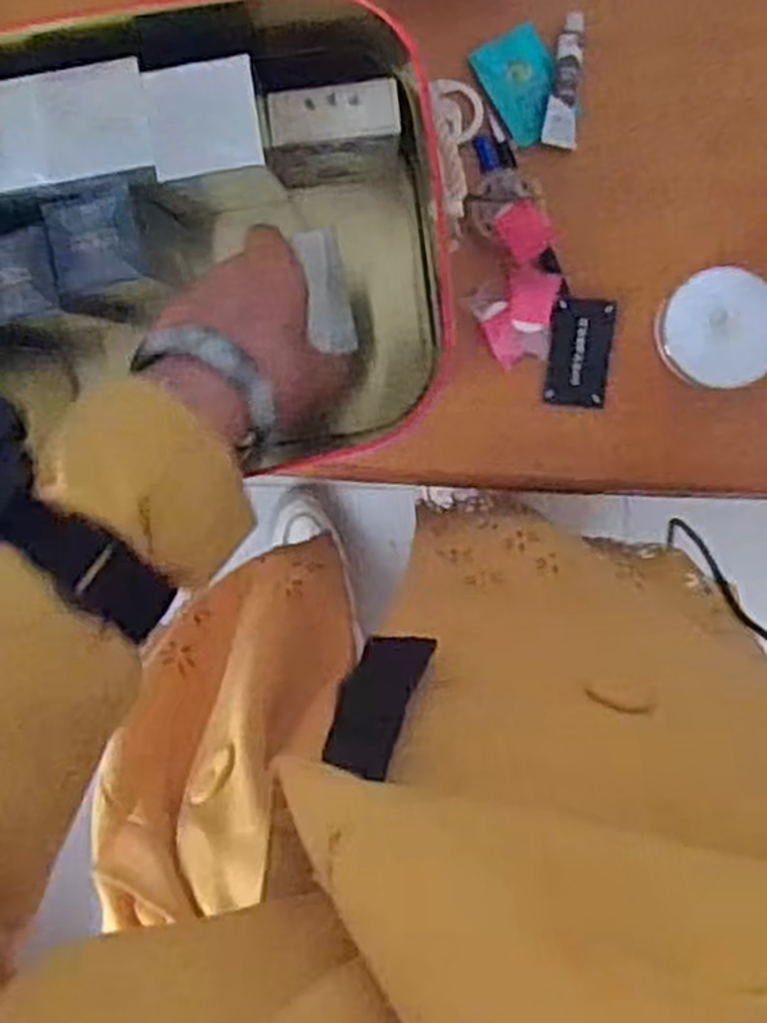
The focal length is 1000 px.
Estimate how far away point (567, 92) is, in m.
0.63
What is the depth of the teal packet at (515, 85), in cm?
64.4
